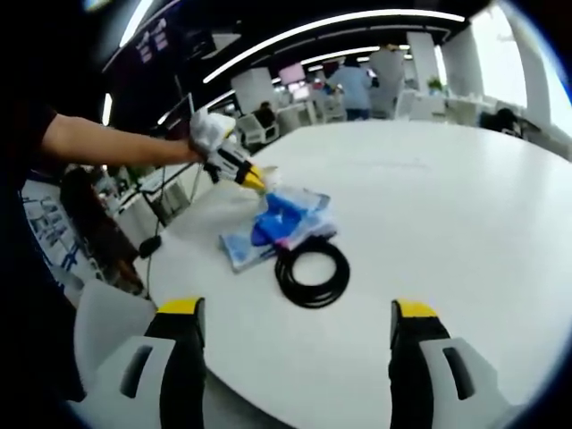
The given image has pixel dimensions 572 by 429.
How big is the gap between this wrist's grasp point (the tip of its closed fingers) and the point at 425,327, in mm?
83

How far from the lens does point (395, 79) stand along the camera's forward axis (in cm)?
167.5

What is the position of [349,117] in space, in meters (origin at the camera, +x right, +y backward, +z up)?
(0.794, -2.389, 1.452)

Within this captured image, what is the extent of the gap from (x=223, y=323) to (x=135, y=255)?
1827 mm

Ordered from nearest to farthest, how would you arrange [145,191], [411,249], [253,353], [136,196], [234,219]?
[253,353]
[411,249]
[234,219]
[145,191]
[136,196]

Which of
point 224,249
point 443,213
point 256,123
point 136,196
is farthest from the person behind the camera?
point 256,123

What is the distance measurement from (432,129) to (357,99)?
76.21 inches

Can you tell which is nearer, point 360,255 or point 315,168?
point 360,255

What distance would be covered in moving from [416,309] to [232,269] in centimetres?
29.3

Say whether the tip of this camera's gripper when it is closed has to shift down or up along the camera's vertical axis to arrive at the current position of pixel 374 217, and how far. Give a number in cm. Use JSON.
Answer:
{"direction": "up", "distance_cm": 5.6}

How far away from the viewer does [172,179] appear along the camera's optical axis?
0.548 m

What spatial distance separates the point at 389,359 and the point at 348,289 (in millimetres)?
109

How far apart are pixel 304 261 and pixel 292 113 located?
144.12 inches

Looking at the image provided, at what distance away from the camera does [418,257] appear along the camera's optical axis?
0.222m

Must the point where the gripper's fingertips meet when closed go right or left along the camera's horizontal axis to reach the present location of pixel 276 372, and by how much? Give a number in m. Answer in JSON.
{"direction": "left", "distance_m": 0.031}

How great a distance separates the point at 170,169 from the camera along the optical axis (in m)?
0.628

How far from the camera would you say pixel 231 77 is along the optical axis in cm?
445.2

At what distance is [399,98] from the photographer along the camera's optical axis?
4.221ft

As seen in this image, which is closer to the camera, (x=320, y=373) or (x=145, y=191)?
(x=320, y=373)

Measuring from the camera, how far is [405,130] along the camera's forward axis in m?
0.658

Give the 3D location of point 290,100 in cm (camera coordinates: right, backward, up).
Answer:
(-6.3, -328.0, 235.2)

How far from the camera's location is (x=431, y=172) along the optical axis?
0.371m

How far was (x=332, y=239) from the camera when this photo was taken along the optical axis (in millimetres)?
306

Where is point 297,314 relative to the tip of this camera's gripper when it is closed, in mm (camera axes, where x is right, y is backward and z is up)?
(-7, -90, -66)

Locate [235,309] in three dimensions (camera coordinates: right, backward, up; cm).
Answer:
(-8.5, -24.4, -13.4)

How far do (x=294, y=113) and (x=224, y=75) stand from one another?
3400mm
